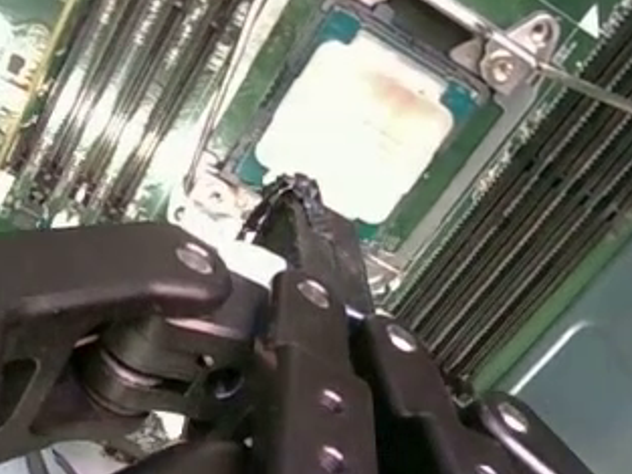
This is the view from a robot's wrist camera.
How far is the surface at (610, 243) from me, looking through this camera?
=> 9.8 in
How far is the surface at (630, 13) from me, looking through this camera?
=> 8.7 in
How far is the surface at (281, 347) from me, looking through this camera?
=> 4.1 in
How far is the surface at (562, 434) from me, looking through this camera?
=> 9.3 in
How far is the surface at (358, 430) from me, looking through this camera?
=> 3.7 in
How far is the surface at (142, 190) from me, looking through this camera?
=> 9.2 in
